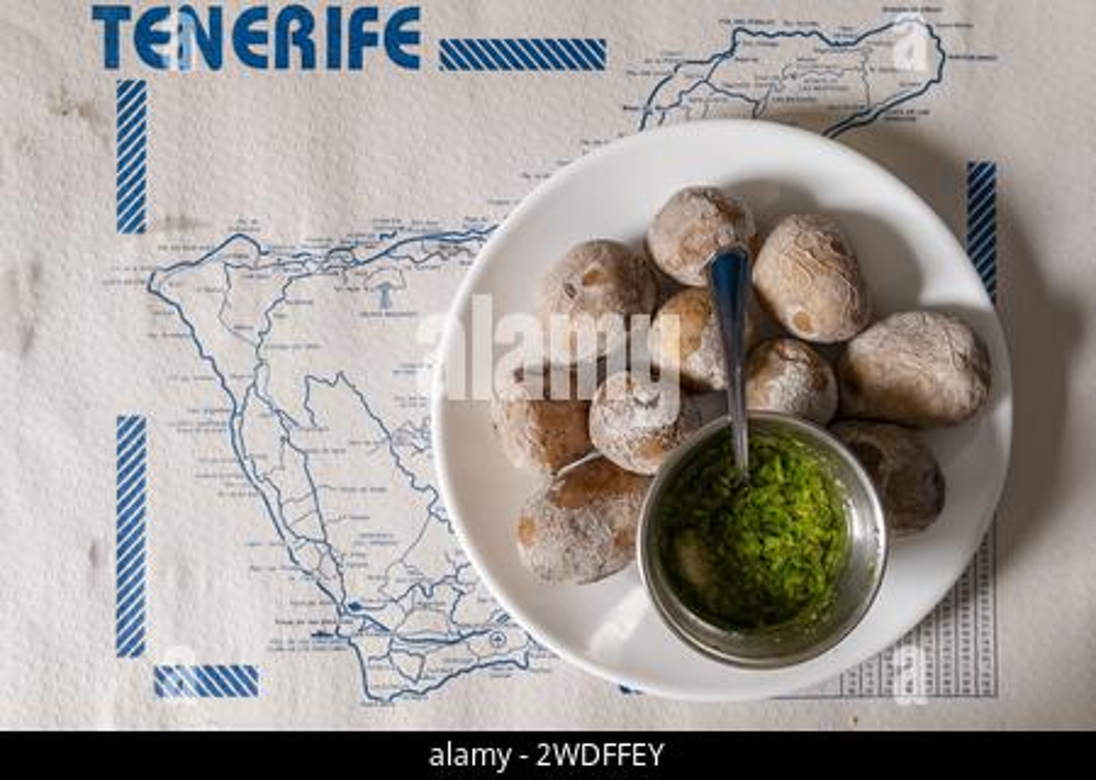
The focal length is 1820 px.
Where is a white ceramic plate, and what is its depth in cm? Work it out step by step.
Position in the image: (624, 213)
Edge pixels: (590, 671), (834, 145)
Size in the image = √((834 - 590)² + (671 - 145)²) = 580 px
Actual size ≈ 22.3 cm
Distance = focal length · actual size / size in the image = 1820 · 22.3 / 580 = 70.0 cm
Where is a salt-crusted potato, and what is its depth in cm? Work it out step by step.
Position in the image: (914, 371)
Edge pixels: (839, 379), (987, 364)
Size in the image = √((987 - 839)² + (379 - 364)²) = 149 px
Actual size ≈ 5.6 cm
Distance = focal length · actual size / size in the image = 1820 · 5.6 / 149 = 68.4 cm
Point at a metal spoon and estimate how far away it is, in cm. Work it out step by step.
Position in the image: (734, 342)
Edge pixels: (729, 247), (741, 481)
Size in the image = √((741 - 729)² + (481 - 247)²) = 234 px
Actual size ≈ 8.4 cm
Distance = focal length · actual size / size in the image = 1820 · 8.4 / 234 = 65.3 cm
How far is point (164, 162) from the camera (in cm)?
74.6
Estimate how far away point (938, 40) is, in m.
0.744
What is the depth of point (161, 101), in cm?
74.7
